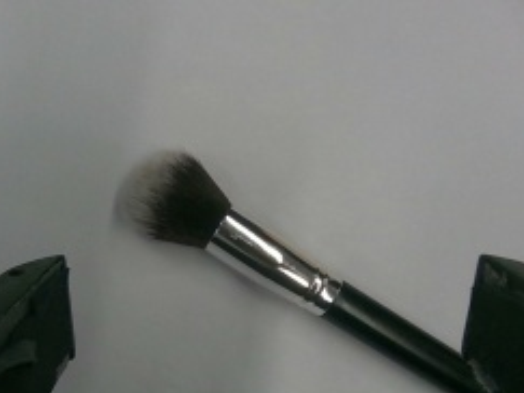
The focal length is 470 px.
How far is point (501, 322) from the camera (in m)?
0.083
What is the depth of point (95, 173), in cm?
18.7
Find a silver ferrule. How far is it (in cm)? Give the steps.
Pixel: (242, 245)
Edges: (219, 230), (332, 301)
Apparent size = sqrt((332 - 219)^2 + (301 - 230)^2) = 133 px
Real size ≈ 4.9 cm
Distance = focal length * real size / apparent size = 470 * 4.9 / 133 = 17.3 cm
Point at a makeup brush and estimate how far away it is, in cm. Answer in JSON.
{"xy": [177, 206], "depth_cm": 16.6}
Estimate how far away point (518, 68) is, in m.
0.215
